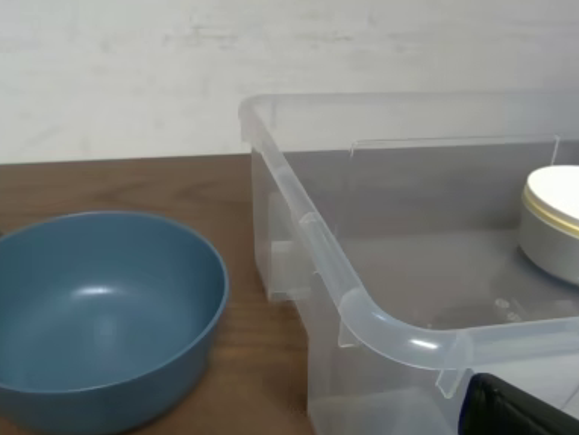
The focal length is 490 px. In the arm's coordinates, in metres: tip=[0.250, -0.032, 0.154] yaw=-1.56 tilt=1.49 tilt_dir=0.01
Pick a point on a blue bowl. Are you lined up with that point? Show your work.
Blue bowl: pixel (81, 306)
Where the gripper would land if lowered straight down: below the picture
Error right in the picture ≈ -0.095 m
Error up in the picture ≈ 0.220 m
Picture right, in the arm's axes = (cos(yaw), sin(yaw)) = (cos(-1.56), sin(-1.56)) = (0.011, -1.000)
Picture up, in the arm's axes = (-sin(yaw), cos(yaw)) = (1.000, 0.011)
Move = error right × picture right + error up × picture up = -0.095 × (0.011, -1.000) + 0.220 × (1.000, 0.011) = (0.219, 0.097) m
Target = tip + move = (0.250, -0.032) + (0.219, 0.097) = (0.469, 0.065) m
Length of the move = √(0.219² + 0.097²) = 0.240 m
Lined up (within 0.02 m)? 0.240 ≥ 0.02, so no
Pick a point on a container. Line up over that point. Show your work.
Container: pixel (390, 173)
Where the gripper would land if lowered straight down: below the picture
Error right in the picture ≈ 0.150 m
Error up in the picture ≈ 0.321 m
Picture right, in the arm's axes = (cos(yaw), sin(yaw)) = (cos(-1.56), sin(-1.56)) = (0.011, -1.000)
Picture up, in the arm's axes = (-sin(yaw), cos(yaw)) = (1.000, 0.011)
Move = error right × picture right + error up × picture up = 0.150 × (0.011, -1.000) + 0.321 × (1.000, 0.011) = (0.323, -0.146) m
Target = tip + move = (0.250, -0.032) + (0.323, -0.146) = (0.573, -0.178) m
Length of the move = √(0.323² + (-0.146)²) = 0.354 m
Already lined up (within 0.02 m)? 0.354 ≥ 0.02, so no
